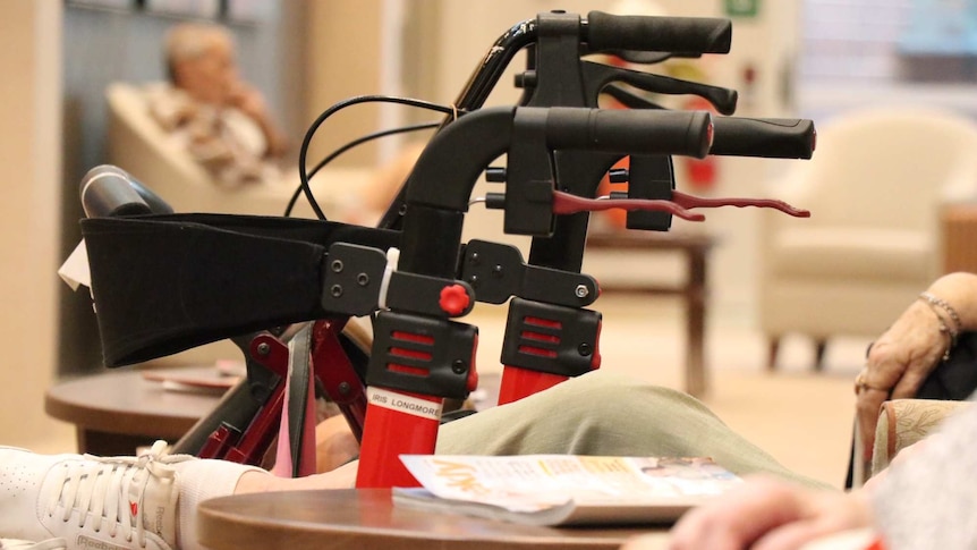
Tell me the width of the black handle grip at [630, 130] in the real world. Measure in m.
Answer:
0.03 m
How far apart are the cable at [339, 108] and the black handle grip at [630, 130] in real space, point to point? Measure in m.
Answer:
0.41 m
From the image, estimate how long the black handle grip at [630, 130] really is. Measure in m.
Answer:
0.11 m
Hey, which is nearer the camera, the magazine at [563, 489] or the cable at [339, 108]?
Answer:
The magazine
What's the depth of the green trousers in this frame? Measure in m.
Answer:
1.58 m
